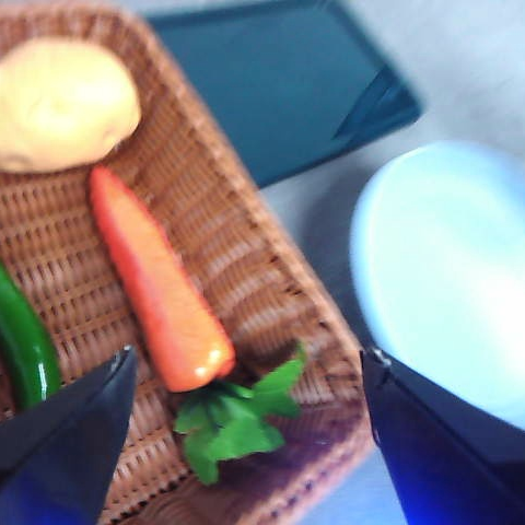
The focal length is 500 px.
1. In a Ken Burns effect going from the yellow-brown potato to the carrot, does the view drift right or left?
right
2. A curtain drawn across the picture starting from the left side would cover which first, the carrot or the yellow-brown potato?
the yellow-brown potato
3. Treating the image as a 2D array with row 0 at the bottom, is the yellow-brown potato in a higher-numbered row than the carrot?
yes
